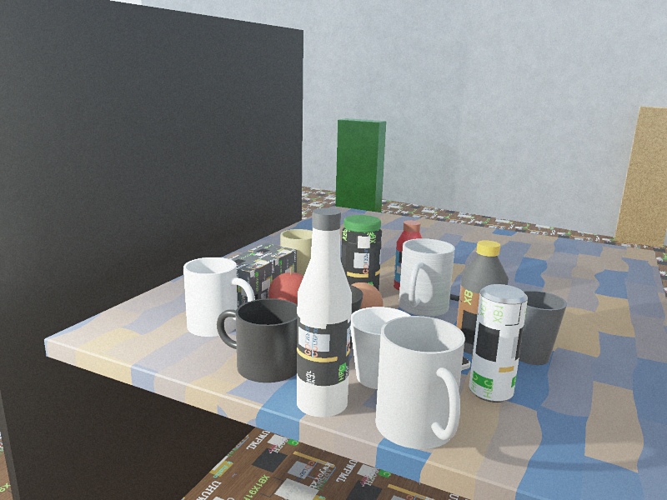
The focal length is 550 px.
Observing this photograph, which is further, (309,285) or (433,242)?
(433,242)

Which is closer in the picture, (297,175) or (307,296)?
(307,296)

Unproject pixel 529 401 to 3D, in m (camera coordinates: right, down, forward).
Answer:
(0.235, 0.182, 0.666)

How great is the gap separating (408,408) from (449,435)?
49 mm

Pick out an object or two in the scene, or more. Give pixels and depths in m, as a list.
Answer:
- bottle [323, 322]: 0.588 m
- mug [426, 277]: 0.870 m

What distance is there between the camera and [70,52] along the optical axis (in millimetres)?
868

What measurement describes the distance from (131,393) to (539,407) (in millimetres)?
803

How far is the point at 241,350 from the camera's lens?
0.691 meters

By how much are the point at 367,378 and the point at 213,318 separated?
0.250 metres

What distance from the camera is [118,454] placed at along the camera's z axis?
3.642ft

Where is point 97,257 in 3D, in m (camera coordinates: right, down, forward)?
(-0.418, 0.014, 0.983)

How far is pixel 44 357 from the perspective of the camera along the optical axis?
0.915m

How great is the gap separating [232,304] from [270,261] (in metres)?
0.109

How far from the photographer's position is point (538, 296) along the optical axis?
2.542 ft

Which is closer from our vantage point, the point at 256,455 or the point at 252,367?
the point at 252,367

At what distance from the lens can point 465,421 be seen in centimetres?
62.4

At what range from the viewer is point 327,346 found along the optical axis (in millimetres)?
597

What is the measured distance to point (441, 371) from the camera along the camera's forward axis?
21.33 inches
